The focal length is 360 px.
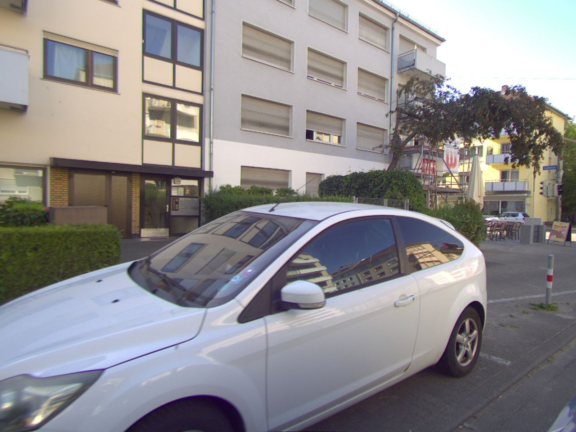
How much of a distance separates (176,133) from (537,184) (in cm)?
3546

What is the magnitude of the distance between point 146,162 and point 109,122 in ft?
5.26

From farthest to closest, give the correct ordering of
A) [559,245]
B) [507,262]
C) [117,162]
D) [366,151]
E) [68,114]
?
[366,151], [559,245], [117,162], [68,114], [507,262]

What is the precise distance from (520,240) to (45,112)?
1904 centimetres

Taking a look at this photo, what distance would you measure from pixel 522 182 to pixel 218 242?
3973cm

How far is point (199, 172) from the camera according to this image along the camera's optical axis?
12.7 m

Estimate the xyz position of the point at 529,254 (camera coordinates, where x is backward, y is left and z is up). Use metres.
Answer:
(-11.15, -7.78, -1.19)

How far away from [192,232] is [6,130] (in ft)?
33.9

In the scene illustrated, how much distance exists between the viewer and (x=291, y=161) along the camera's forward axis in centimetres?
1610

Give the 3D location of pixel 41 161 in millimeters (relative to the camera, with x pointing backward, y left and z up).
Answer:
(-10808, 7193, 1538)

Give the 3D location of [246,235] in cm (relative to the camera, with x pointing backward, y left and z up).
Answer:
(-246, 28, -13)

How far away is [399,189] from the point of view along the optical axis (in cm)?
1038

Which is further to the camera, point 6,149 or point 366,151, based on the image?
point 366,151

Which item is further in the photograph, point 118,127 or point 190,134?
point 190,134

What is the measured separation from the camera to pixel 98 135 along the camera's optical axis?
11.6m

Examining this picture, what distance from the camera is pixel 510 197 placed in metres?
36.3

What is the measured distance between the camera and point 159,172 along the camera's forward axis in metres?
11.9

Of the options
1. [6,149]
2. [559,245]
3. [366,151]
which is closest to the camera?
[6,149]

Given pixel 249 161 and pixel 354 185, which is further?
pixel 249 161

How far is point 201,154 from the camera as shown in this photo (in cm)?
1375

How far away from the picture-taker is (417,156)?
19.8 meters

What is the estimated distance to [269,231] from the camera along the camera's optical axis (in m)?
2.36

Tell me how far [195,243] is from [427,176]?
21.8m
